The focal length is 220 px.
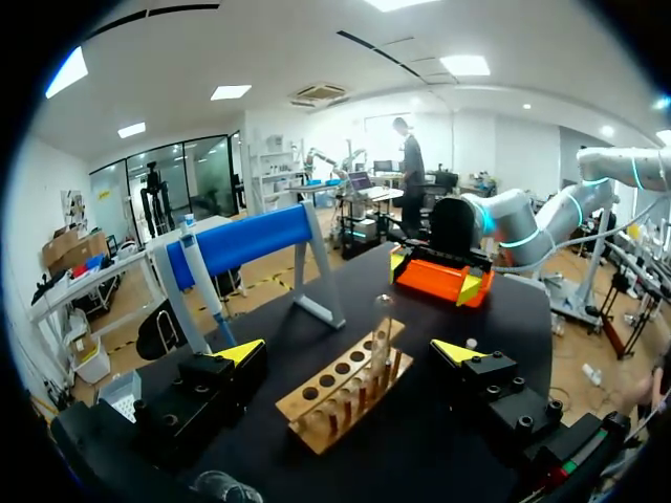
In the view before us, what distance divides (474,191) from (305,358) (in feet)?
12.58

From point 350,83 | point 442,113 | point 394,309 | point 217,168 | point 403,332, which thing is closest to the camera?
point 403,332

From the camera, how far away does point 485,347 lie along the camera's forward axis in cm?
38.8

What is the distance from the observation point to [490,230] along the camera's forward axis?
15.85 inches

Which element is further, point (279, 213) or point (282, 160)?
point (282, 160)

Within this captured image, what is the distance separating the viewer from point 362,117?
540.6 cm

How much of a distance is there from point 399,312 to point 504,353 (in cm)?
27.6

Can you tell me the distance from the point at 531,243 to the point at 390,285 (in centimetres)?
40.3

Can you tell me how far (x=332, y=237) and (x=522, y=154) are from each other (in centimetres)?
435.2

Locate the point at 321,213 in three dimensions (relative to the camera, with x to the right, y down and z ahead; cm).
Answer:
(-55.6, -108.0, 478.0)

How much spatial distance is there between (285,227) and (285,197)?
15.205 ft

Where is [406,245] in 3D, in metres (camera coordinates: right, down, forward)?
(0.095, -0.027, 0.348)

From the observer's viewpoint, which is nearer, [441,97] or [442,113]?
[441,97]

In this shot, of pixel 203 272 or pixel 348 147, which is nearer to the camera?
pixel 203 272

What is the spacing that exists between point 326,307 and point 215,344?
0.961ft

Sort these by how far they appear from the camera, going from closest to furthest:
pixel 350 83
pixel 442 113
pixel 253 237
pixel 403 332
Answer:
pixel 253 237 < pixel 403 332 < pixel 350 83 < pixel 442 113

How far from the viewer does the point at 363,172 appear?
2.45 m

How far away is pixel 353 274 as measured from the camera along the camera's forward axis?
70.6 cm

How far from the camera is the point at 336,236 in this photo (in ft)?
10.43

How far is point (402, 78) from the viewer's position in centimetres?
261.6

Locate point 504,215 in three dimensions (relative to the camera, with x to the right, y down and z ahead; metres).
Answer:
(0.317, -0.095, 0.359)

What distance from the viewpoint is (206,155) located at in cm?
431.4

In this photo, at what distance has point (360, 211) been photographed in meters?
3.17
